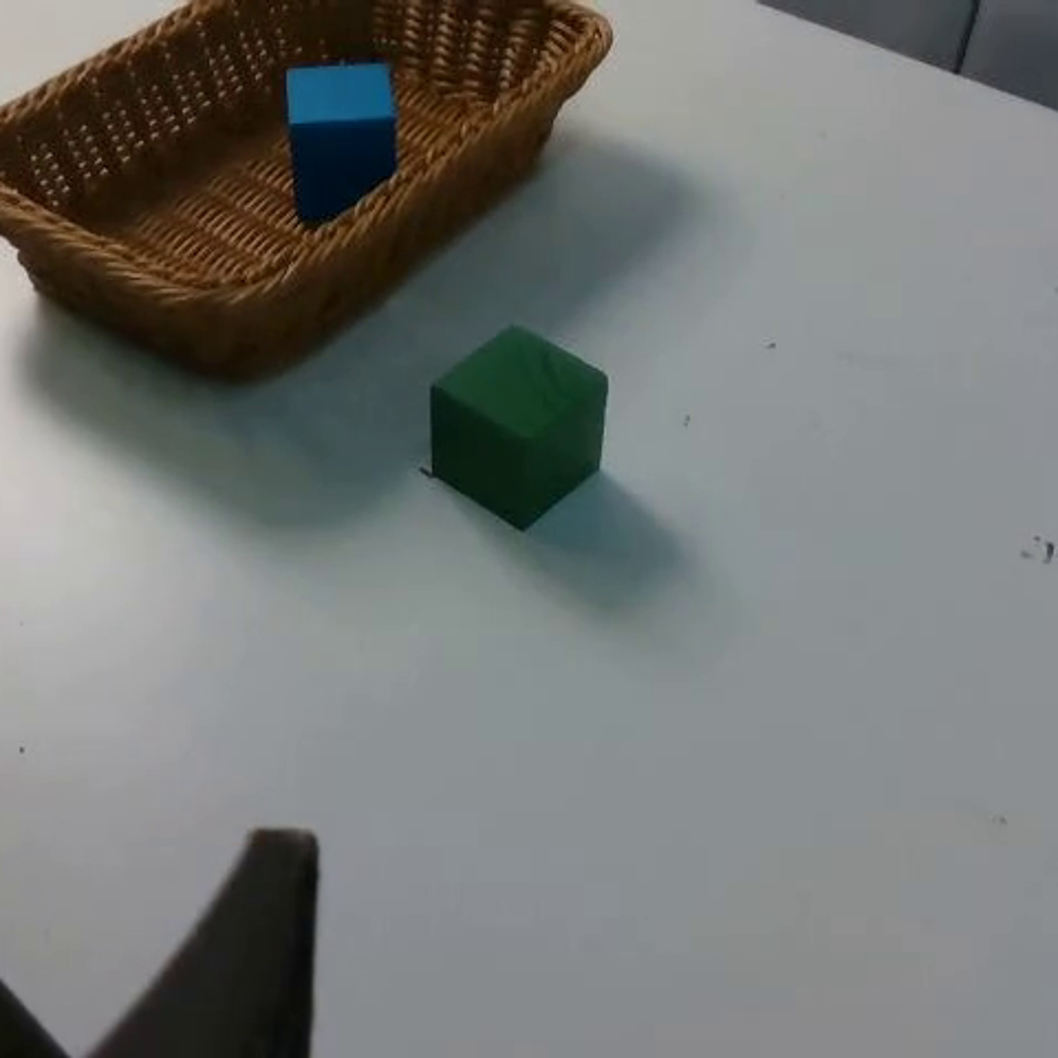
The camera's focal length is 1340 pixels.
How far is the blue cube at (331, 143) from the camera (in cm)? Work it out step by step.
True size ≈ 4.8 cm
Opposite edges: (292, 147), (395, 137)
Size in the image = √((395 − 292)² + (147 − 137)²) = 103 px
Depth = focal length × true size / size in the image = 1340 × 4.8 / 103 = 62.4 cm
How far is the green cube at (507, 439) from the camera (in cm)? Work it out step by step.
True size ≈ 6.7 cm
Opposite edges: (471, 496), (564, 351)
Size in the image = √((564 − 471)² + (496 − 351)²) = 172 px
Depth = focal length × true size / size in the image = 1340 × 6.7 / 172 = 52.2 cm
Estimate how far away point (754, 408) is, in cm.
57.3
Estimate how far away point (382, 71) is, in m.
0.64
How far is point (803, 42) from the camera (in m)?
0.78
